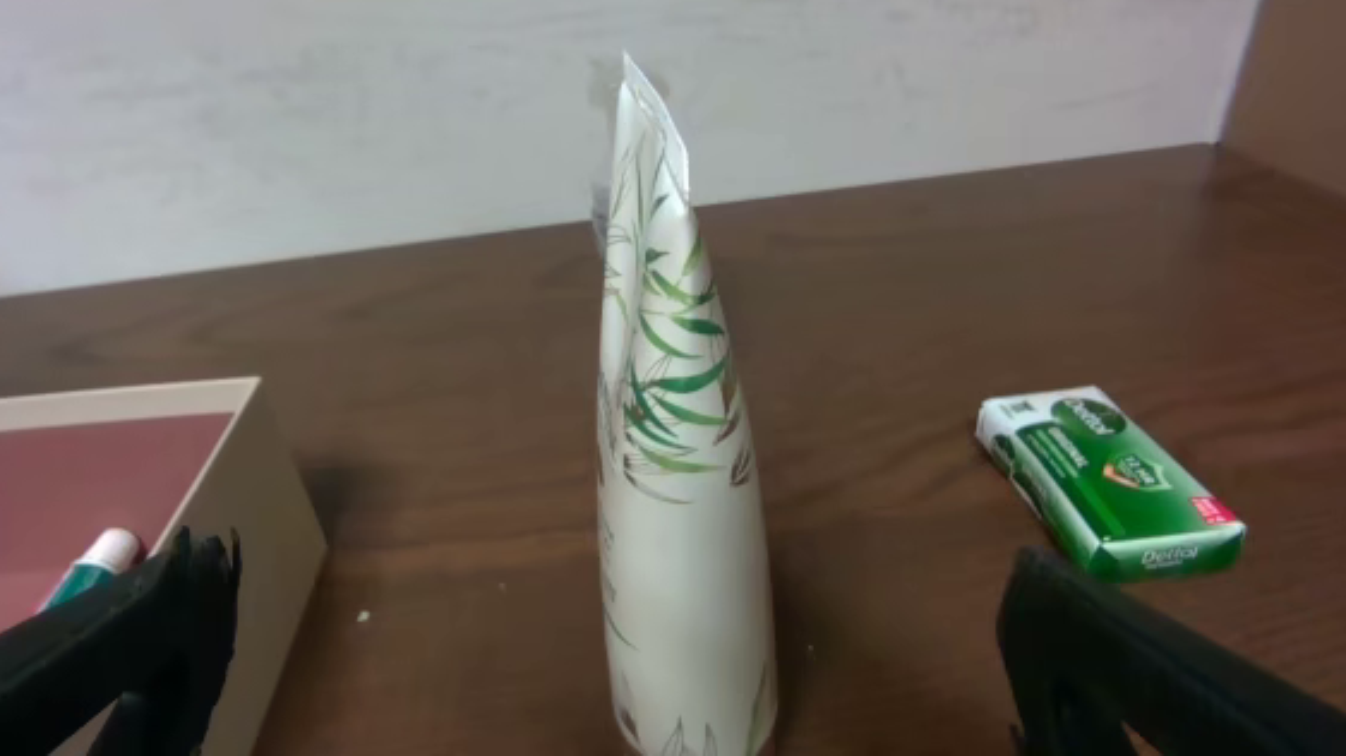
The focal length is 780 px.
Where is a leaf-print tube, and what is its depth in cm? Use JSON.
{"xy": [682, 550], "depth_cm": 17.9}
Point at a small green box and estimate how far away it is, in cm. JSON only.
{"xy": [1140, 526], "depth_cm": 27.2}
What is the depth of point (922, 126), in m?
0.588
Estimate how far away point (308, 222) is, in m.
0.585
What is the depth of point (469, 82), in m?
0.542
